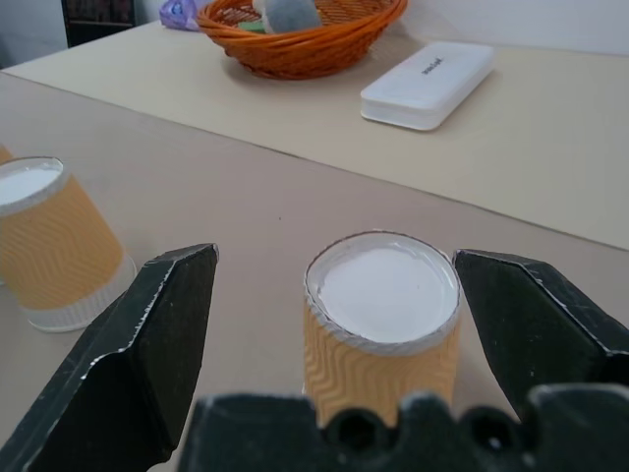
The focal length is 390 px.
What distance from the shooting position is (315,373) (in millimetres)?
140

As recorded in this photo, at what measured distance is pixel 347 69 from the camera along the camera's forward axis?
531mm

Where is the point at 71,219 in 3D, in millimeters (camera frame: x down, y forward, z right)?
(-7, 212, -130)

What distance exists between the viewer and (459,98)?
1.347 ft

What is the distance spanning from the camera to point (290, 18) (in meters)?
0.496

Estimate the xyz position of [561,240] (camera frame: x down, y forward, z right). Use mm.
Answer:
(6, 259, 167)

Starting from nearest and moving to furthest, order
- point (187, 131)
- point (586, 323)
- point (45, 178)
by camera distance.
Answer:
point (586, 323) → point (45, 178) → point (187, 131)

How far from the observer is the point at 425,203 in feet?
0.988

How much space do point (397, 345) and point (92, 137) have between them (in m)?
0.441

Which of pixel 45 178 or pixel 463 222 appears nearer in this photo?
pixel 45 178

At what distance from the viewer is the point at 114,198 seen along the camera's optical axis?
33.6 cm

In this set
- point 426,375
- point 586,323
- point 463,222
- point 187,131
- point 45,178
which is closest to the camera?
point 586,323

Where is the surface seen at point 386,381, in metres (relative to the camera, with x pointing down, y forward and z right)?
(0.047, 0.122, 0.024)

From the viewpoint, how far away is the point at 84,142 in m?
0.426

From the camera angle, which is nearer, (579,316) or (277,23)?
(579,316)

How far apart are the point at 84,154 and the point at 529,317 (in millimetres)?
440

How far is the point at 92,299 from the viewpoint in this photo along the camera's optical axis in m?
0.233

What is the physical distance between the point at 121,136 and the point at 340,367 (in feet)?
1.325

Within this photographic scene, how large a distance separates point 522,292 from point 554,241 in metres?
0.221

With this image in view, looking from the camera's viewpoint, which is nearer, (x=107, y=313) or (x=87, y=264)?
(x=107, y=313)

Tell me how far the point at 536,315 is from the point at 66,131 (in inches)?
20.51

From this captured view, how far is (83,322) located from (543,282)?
0.247 meters

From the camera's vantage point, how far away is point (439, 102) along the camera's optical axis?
379 millimetres
